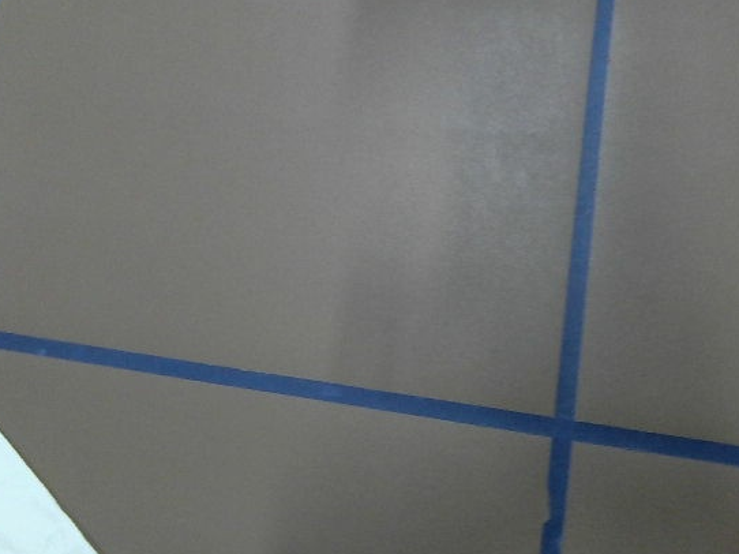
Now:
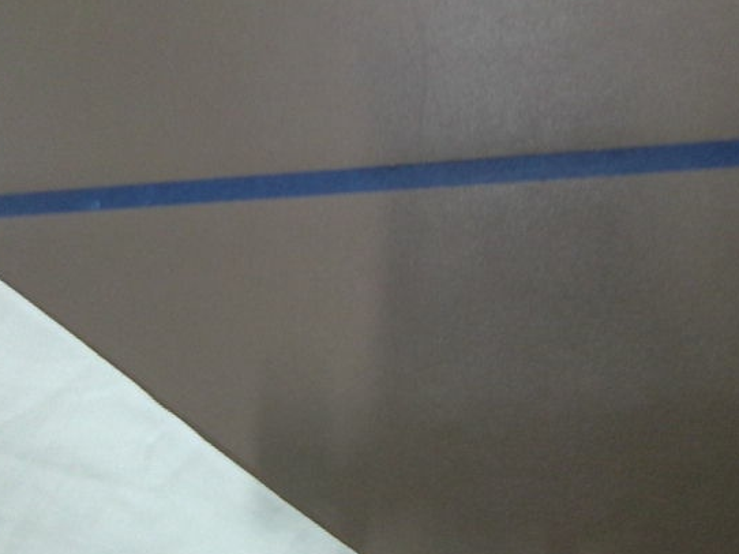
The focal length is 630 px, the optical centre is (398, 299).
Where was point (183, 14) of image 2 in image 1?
[123, 281]
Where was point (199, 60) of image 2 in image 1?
[127, 316]
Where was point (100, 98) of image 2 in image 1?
[61, 328]
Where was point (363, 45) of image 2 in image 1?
[227, 329]
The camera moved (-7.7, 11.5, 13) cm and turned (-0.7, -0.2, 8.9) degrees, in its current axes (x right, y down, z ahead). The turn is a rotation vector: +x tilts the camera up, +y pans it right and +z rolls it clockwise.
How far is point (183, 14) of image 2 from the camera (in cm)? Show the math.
Match in image 1: (123, 281)
Lens distortion: small
Corrected for the turn = (123, 281) rotated by (0.7, 0.2, -8.9) degrees = (126, 316)
Parallax in y = 316 - 14 = 302 px
Pixels from centre = 316 - 299 = 17 px
Depth = (focal length · move down - pixels from centre · move ahead) / parallax = (630 · 11.5 - 17 · 13) / 302 = (7245 - 221) / 302 = 7024 / 302 = 23.3 cm
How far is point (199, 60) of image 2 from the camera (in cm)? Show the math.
Match in image 1: (127, 316)
Lens distortion: small
Corrected for the turn = (127, 316) rotated by (0.7, 0.2, -8.9) degrees = (135, 350)
Parallax in y = 350 - 60 = 290 px
Pixels from centre = 350 - 299 = 51 px
Depth = (focal length · move down - pixels from centre · move ahead) / parallax = (630 · 11.5 - 51 · 13) / 290 = (7245 - 663) / 290 = 6582 / 290 = 22.7 cm
